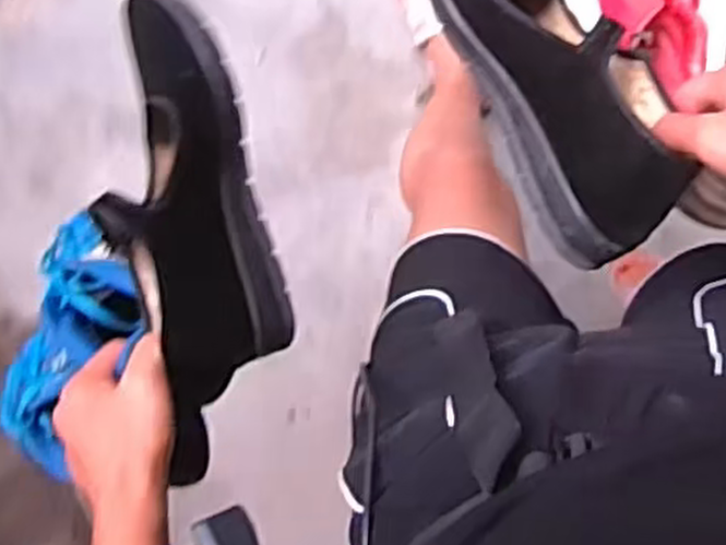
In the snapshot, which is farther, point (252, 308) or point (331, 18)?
point (331, 18)

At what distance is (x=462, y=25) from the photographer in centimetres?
49.3

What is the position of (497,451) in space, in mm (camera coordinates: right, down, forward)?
(65, 86, 419)

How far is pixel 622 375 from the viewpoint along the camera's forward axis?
0.45 metres

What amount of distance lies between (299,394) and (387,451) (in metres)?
0.89

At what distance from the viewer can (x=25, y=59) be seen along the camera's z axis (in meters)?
1.37

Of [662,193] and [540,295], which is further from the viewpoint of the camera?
[540,295]

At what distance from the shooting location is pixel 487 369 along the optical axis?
1.649ft

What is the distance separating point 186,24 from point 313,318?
2.764ft

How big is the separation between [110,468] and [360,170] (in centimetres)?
84.2

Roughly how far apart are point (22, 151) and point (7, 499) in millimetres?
501

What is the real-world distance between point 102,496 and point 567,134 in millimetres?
325

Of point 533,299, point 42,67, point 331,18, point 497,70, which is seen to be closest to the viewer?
point 497,70

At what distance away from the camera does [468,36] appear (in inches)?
19.43

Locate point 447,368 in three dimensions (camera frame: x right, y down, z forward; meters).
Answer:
(0.054, 0.060, 0.547)

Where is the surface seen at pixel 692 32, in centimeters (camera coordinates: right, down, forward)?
(21.2, -15.5, 53.4)

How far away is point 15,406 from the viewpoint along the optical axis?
2.148 feet

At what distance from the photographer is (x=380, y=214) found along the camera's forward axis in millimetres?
1323

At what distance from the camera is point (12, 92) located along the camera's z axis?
1378mm

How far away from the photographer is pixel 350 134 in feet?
4.24

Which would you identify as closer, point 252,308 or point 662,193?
point 662,193

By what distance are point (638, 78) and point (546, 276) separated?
28.99 inches

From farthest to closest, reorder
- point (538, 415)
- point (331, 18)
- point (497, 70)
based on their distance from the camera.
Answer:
1. point (331, 18)
2. point (497, 70)
3. point (538, 415)
